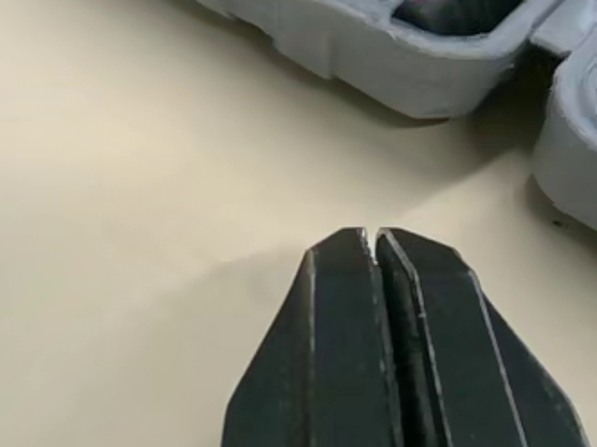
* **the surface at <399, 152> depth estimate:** 13 cm
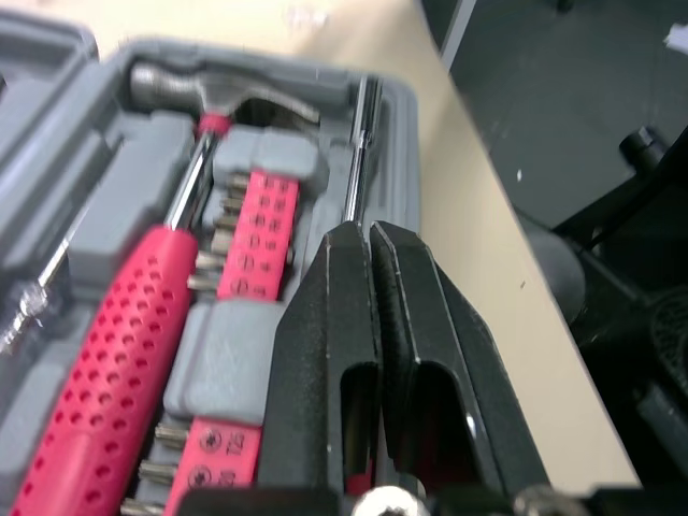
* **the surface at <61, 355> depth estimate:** 10 cm
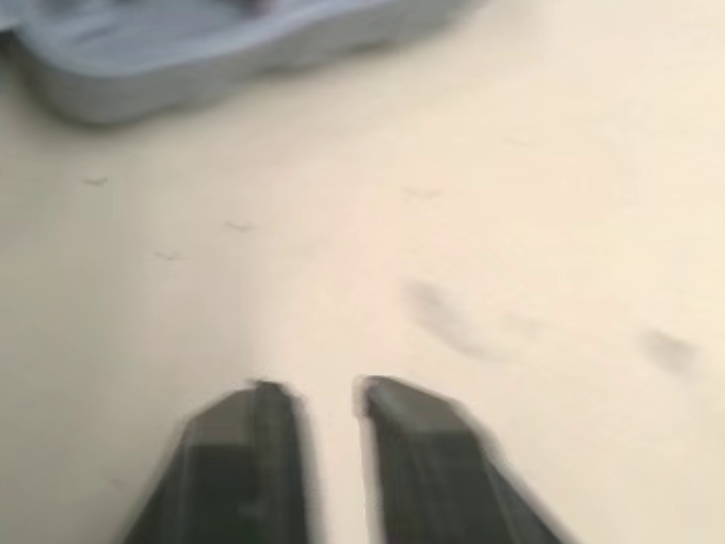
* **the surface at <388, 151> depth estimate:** 17 cm
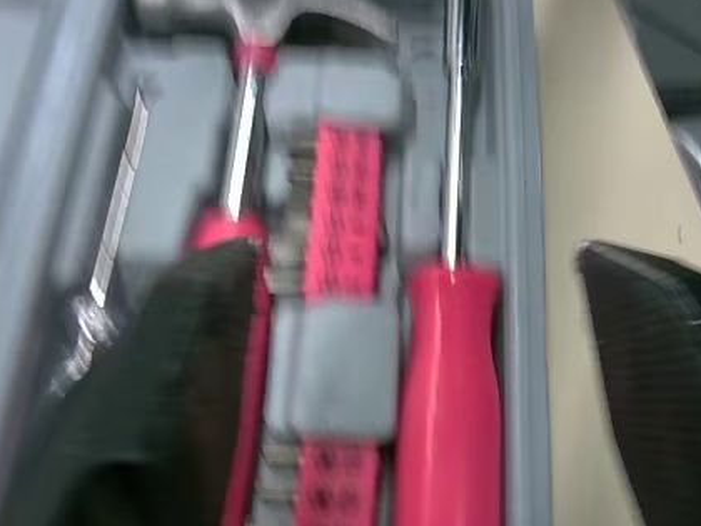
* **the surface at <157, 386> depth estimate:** 6 cm
